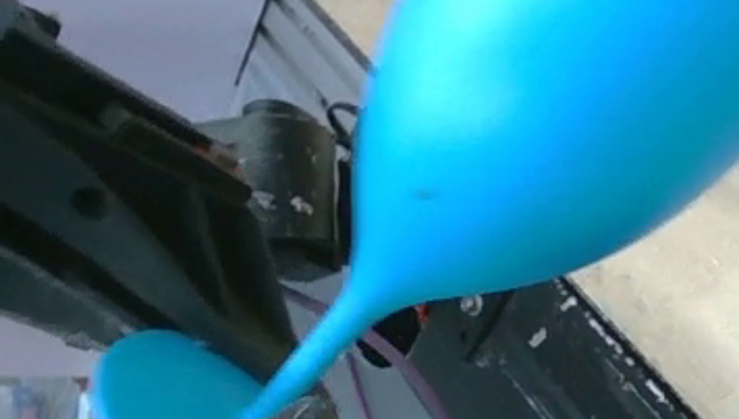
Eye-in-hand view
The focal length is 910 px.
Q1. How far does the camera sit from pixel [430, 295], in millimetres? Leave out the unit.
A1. 206

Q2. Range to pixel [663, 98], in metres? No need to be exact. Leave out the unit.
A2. 0.16

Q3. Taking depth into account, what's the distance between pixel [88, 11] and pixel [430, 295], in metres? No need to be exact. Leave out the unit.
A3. 0.61

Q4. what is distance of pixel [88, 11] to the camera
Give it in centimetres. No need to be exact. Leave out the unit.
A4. 75

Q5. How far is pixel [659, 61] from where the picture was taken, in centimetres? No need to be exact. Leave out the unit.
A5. 16

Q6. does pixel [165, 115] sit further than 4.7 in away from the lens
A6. yes

